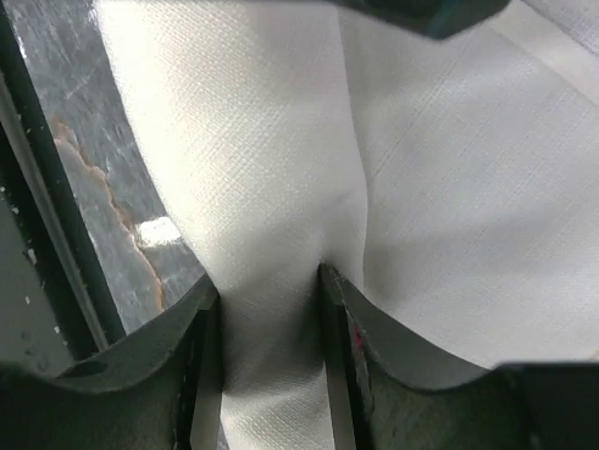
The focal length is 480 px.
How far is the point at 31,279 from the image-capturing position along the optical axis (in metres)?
0.169

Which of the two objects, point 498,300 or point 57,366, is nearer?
point 498,300

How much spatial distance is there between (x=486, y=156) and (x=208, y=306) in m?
0.089

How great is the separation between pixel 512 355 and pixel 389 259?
0.173 feet

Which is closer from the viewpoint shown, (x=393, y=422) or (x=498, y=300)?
(x=393, y=422)

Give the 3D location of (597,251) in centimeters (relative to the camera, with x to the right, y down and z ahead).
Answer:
(8.9, 0.8, 14.5)

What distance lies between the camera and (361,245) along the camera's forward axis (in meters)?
0.145

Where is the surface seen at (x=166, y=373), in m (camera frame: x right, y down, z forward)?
(-0.021, 0.023, 0.075)

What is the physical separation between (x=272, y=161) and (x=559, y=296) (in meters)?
0.101

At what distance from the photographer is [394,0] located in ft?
0.203

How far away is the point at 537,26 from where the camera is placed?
0.126 meters

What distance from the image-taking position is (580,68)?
0.423 ft

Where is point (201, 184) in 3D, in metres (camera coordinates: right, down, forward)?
(-0.024, -0.010, 0.115)

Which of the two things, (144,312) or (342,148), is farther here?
(144,312)

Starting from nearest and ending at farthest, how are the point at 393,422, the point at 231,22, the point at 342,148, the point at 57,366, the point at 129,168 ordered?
1. the point at 393,422
2. the point at 231,22
3. the point at 342,148
4. the point at 129,168
5. the point at 57,366

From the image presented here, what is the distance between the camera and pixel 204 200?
116mm

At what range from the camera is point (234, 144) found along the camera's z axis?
0.112 metres

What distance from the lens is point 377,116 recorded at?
138 millimetres

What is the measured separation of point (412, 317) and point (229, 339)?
6.4 cm

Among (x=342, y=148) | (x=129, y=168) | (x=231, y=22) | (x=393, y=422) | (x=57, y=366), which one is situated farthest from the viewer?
(x=57, y=366)

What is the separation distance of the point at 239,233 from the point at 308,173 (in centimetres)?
2.3

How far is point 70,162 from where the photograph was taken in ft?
0.503

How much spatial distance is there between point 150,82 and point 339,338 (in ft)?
0.235
